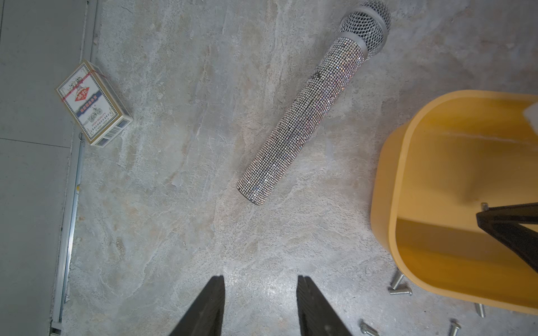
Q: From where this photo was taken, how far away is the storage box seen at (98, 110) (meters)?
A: 0.241 m
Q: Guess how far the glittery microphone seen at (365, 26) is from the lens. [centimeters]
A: 17.8 cm
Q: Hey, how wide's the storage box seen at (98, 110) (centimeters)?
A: 6.1 cm
